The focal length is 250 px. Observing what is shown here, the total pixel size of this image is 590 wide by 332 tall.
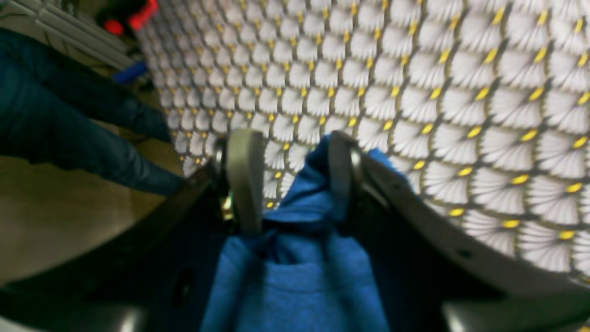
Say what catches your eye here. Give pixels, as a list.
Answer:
- blue T-shirt (300, 258)

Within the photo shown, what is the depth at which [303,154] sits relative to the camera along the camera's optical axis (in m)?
0.219

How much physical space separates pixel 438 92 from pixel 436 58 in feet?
0.090

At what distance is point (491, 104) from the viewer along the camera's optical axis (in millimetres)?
165

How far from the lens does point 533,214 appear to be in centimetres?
14.4

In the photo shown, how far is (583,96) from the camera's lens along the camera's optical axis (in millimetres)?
145

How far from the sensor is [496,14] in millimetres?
173

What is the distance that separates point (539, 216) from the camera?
14.3cm

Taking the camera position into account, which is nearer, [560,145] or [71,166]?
[560,145]

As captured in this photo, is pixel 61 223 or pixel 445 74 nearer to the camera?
pixel 445 74

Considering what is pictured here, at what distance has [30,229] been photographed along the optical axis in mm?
1126

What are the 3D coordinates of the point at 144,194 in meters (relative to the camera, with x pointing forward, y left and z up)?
(1.571, 0.944, -0.176)

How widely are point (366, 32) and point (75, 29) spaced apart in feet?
2.238

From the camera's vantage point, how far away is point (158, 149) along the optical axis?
146.9 cm

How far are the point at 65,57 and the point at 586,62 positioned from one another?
1.047 m

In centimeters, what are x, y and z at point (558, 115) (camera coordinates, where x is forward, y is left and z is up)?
(14.8, -15.7, 3.0)

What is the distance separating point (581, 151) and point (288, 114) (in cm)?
19.9

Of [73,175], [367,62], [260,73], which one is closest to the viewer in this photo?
[367,62]
